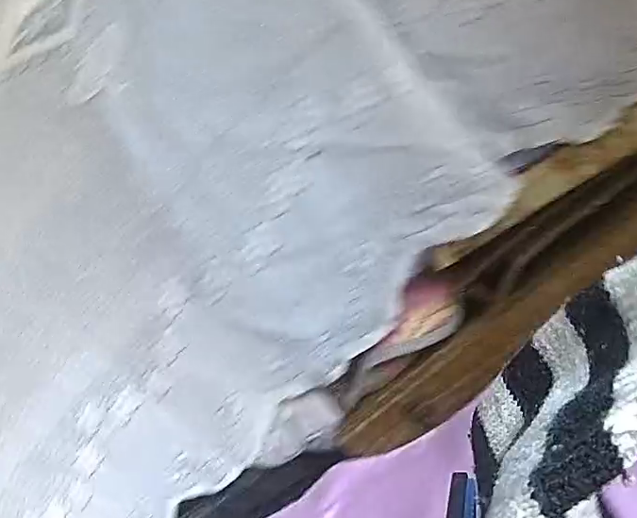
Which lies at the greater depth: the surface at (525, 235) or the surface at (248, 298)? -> Probably the surface at (248, 298).
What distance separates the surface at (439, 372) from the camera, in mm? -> Looks like 517 millimetres.
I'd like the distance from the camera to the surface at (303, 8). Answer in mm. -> Looks like 468 millimetres.
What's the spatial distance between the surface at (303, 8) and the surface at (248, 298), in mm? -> Straight line: 269 millimetres.
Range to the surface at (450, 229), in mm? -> Roughly 464 millimetres from the viewpoint.
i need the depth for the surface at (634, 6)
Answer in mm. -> I'd estimate 406 millimetres.
